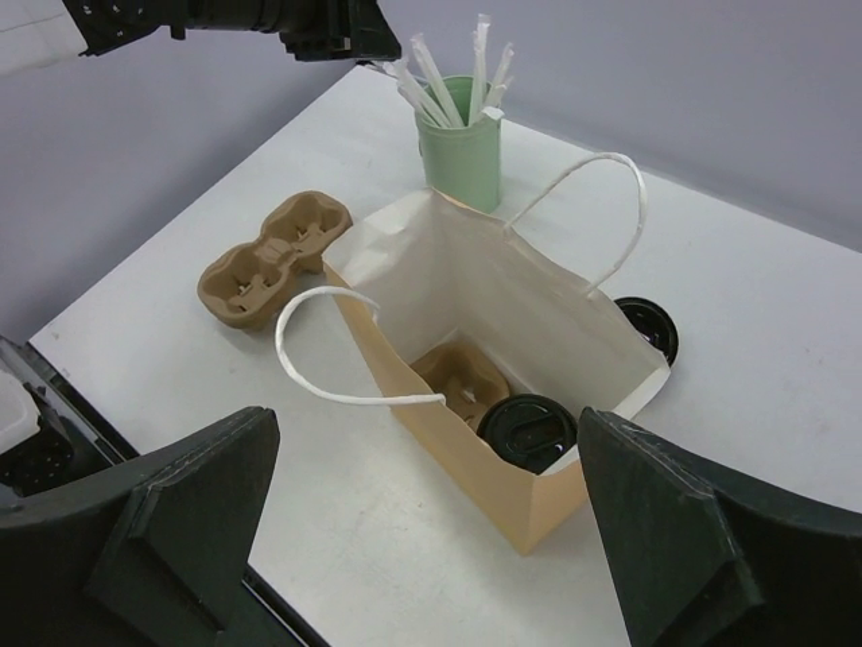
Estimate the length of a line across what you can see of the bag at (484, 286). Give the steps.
True size ~ 22.9 cm
Endpoints: (383, 209), (641, 407)
Size in pixels = sqrt((641 - 383)**2 + (407 - 209)**2) = 325 px
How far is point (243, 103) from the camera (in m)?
0.865
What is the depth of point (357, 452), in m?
0.577
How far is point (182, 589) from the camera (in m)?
0.094
